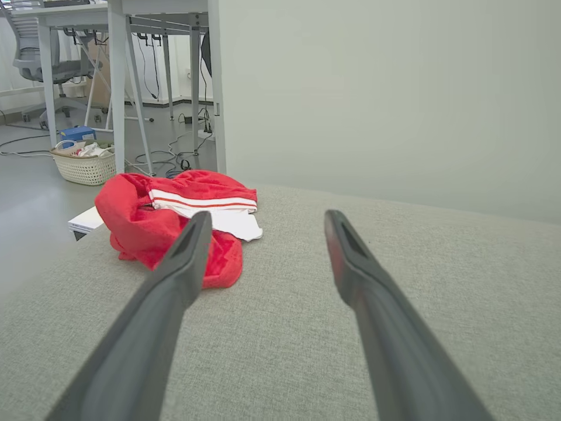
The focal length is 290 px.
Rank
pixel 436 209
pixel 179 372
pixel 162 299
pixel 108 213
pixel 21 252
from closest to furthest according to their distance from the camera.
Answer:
pixel 162 299 < pixel 179 372 < pixel 108 213 < pixel 436 209 < pixel 21 252

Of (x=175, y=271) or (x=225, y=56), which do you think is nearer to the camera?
(x=175, y=271)

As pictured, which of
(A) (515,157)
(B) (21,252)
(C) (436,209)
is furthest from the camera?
(B) (21,252)

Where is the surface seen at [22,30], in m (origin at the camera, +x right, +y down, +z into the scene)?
(-1.849, -1.299, 1.767)

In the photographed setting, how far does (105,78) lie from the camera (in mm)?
2151

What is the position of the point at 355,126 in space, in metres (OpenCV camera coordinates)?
(0.173, -0.197, 0.672)

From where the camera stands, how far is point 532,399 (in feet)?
0.71

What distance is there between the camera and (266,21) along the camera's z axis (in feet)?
2.01

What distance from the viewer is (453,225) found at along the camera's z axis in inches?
16.85

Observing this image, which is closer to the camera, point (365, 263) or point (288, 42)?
point (365, 263)

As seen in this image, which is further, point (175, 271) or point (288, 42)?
point (288, 42)

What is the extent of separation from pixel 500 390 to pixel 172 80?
289.3 cm

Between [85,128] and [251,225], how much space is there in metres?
1.55

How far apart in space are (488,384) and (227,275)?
232 mm

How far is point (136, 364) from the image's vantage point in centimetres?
5.5

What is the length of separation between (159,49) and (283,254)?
2.59 meters

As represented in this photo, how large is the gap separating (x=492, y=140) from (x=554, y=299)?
1.369 ft

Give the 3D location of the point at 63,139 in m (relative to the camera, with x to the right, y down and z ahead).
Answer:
(-1.127, -0.370, 1.357)

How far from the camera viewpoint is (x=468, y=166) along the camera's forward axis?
2.123ft

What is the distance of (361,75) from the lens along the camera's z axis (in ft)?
2.02

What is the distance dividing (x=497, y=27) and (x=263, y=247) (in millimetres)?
581

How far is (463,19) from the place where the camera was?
0.52 m

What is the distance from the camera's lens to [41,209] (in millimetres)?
1108
